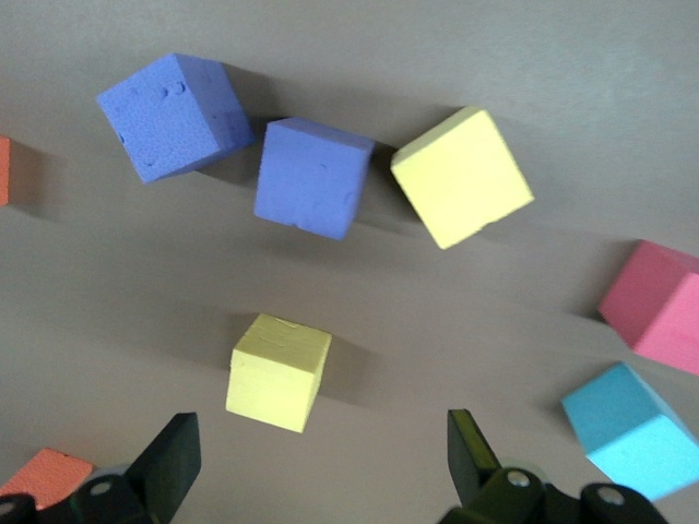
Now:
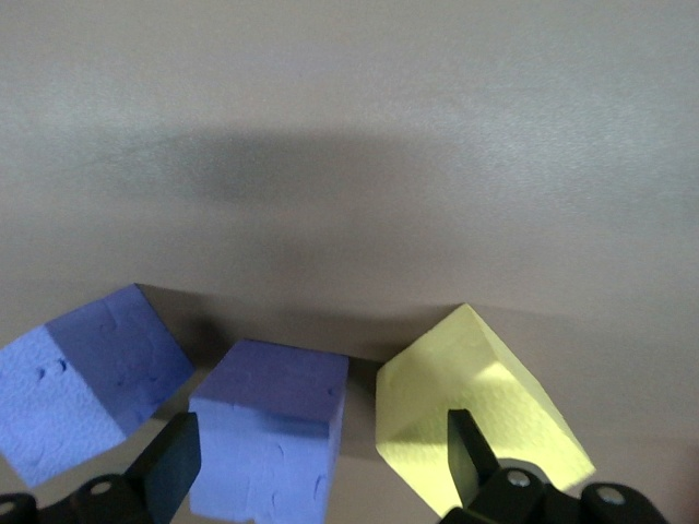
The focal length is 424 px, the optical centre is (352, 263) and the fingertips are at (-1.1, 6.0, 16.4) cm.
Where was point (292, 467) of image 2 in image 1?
[331, 184]
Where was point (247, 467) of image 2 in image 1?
[299, 182]
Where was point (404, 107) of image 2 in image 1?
out of view
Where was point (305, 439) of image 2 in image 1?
[344, 162]
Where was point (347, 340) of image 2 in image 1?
[375, 127]
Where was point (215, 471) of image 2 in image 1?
[276, 183]
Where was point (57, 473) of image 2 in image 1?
[165, 173]
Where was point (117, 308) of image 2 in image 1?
[211, 70]
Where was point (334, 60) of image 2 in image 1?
out of view
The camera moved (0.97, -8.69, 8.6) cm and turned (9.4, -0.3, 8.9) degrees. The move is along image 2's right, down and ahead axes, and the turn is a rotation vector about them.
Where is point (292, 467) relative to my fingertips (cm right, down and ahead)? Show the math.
Same point in image 1: (331, 184)
Lens distortion: small
Without the rotation = (331, 184) rotated by (-9.4, 0.3, -8.9) degrees = (327, 258)
Parallax in y = 258 - 467 = -209 px
Pixels from centre = 258 - 263 = -5 px
Depth = (focal length * move down - pixels from centre * move ahead) / parallax = (424 * (-8.69) - (-5) * 8.6) / (-209) = (-3684.56 - (-43)) / (-209) = -3641.56 / (-209) = 17.4 cm
Right of the camera = (x - centre x) * depth / focal length = (292 - 352) * 17.4 / 424 = -2.5 cm
Down from the camera = (y - centre y) * depth / focal length = (467 - 263) * 17.4 / 424 = 8.4 cm
From the fingertips = (right, down, depth) - fingertips = (-2.5, 8.4, 17.4) - (-1.1, 6.0, 16.4) = (-1.4, 2.4, 1.0) cm
Between the fingers? no
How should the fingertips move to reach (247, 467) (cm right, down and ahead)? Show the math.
Same point in image 1: (299, 182)
Lens distortion: small
Without the rotation = (299, 182) rotated by (-9.4, 0.3, -8.9) degrees = (296, 261)
Parallax in y = 261 - 467 = -206 px
Pixels from centre = 261 - 263 = -2 px
Depth = (focal length * move down - pixels from centre * move ahead) / parallax = (424 * (-8.69) - (-2) * 8.6) / (-206) = (-3684.56 - (-17.2)) / (-206) = -3667.36 / (-206) = 17.8 cm
Right of the camera = (x - centre x) * depth / focal length = (247 - 352) * 17.8 / 424 = -4.4 cm
Down from the camera = (y - centre y) * depth / focal length = (467 - 263) * 17.8 / 424 = 8.6 cm
From the fingertips = (right, down, depth) - fingertips = (-4.4, 8.6, 17.8) - (-1.1, 6.0, 16.4) = (-3.3, 2.6, 1.4) cm
Between the fingers? no
